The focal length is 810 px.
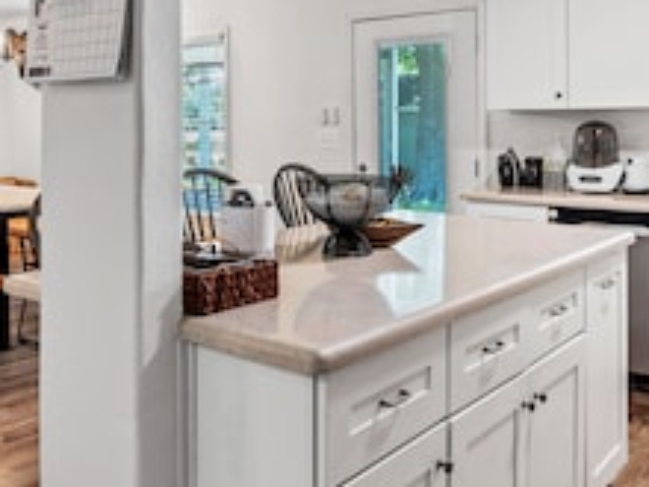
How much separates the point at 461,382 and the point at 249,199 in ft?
2.01

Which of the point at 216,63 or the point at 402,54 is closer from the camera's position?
the point at 402,54

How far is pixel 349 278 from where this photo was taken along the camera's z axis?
199cm

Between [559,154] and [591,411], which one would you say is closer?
[591,411]

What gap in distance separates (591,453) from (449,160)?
285 centimetres

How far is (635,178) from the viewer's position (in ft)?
13.8

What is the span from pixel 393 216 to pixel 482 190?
176 cm

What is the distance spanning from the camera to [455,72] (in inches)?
201

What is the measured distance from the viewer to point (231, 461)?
1538 mm

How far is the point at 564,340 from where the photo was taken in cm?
237

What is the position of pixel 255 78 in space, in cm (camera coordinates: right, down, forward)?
(-54, -127, 604)

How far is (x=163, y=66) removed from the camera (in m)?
1.45

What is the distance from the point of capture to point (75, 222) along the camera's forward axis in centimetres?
152

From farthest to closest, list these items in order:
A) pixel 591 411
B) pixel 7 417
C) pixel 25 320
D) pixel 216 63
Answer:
pixel 216 63
pixel 25 320
pixel 7 417
pixel 591 411

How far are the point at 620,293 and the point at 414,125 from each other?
109 inches

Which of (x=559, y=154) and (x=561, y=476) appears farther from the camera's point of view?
(x=559, y=154)

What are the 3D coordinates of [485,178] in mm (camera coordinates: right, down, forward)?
(967, -420, 5081)

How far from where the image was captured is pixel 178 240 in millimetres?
1546

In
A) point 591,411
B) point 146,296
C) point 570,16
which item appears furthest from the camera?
point 570,16

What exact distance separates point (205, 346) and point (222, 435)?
162mm

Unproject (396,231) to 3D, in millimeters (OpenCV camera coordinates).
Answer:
(216, -48, 2582)

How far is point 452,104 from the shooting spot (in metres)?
5.17

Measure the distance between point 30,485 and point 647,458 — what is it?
2.24 metres
